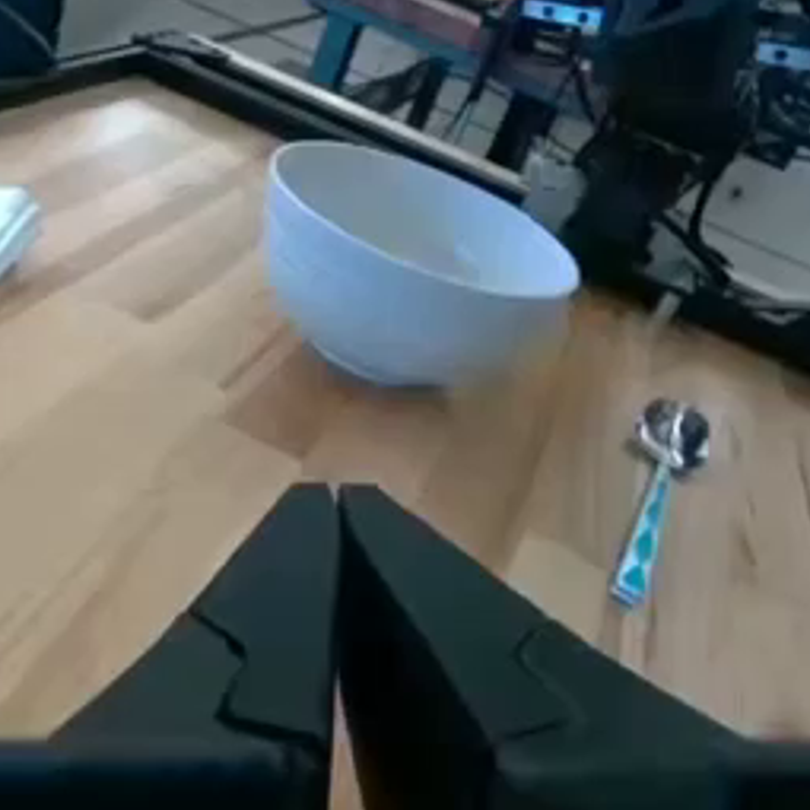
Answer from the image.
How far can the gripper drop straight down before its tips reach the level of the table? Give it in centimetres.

15.7 cm

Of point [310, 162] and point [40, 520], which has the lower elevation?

point [40, 520]

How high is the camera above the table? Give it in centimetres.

22.2 cm

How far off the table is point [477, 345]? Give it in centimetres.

4.9 cm

